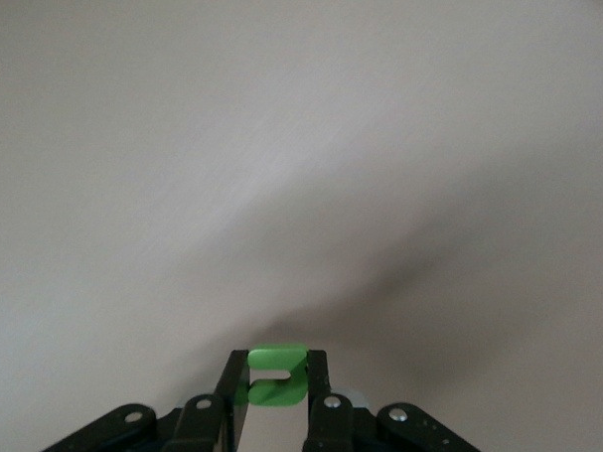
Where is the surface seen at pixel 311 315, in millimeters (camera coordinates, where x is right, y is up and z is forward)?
(6, -50, 216)

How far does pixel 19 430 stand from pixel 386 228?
0.810 feet

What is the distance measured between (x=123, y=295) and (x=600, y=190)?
27.0 cm

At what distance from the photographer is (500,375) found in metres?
0.21

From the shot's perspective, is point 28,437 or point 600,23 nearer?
point 600,23

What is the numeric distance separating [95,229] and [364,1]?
19.3 cm

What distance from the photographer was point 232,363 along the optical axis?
147 millimetres

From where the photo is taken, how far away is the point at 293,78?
0.678 ft

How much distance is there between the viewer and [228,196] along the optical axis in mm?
213

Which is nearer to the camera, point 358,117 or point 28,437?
point 358,117

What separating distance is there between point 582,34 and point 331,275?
183 mm

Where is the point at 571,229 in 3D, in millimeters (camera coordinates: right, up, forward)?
(147, -2, 207)

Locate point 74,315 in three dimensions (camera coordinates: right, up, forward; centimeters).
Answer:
(-13.2, -5.2, 22.1)

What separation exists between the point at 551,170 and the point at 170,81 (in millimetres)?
212

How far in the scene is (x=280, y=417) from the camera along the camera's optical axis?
0.22m

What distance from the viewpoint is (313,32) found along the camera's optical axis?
204 mm

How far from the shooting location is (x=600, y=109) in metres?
0.20

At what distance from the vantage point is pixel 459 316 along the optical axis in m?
0.21

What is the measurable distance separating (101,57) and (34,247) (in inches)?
4.50

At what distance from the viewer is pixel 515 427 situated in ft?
0.71

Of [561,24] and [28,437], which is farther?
[28,437]
